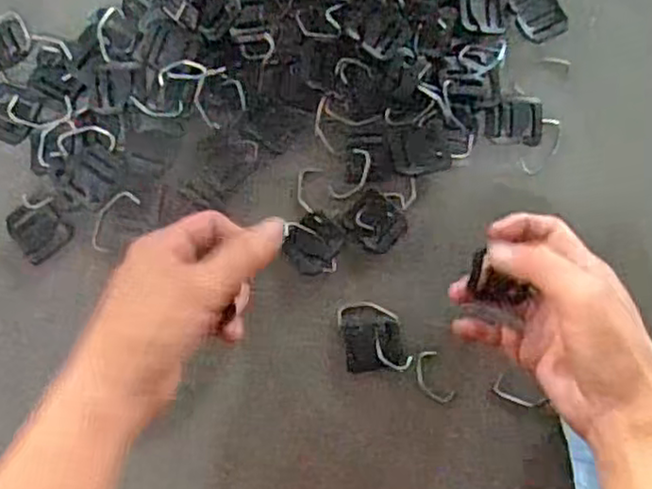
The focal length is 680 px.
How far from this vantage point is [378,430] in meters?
0.409

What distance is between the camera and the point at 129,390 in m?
0.290

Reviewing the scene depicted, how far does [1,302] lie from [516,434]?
1.054ft

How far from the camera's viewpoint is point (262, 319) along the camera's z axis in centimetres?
40.8

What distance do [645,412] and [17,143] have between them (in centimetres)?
37.6

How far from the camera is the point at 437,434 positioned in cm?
40.9

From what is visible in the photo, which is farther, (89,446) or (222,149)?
(222,149)

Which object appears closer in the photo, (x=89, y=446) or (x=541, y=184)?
(x=89, y=446)

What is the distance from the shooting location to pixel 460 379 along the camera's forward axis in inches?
16.05

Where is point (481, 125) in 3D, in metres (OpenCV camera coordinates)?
(0.097, -0.074, 0.423)

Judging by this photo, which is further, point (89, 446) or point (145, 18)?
point (145, 18)

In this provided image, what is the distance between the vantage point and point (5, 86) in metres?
0.421

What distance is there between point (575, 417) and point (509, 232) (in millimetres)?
100

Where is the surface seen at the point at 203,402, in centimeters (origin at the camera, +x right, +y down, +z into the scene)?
(-7.3, 9.5, 40.3)

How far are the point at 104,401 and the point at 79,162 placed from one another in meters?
0.183

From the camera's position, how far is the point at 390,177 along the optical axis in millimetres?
418

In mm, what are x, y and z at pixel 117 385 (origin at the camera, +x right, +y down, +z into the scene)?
(-89, 60, 287)

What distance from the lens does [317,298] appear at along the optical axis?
41.1 cm

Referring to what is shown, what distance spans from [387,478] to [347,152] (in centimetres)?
20.0

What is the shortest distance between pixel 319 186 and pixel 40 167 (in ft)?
0.567

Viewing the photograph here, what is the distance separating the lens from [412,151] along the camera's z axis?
1.375ft
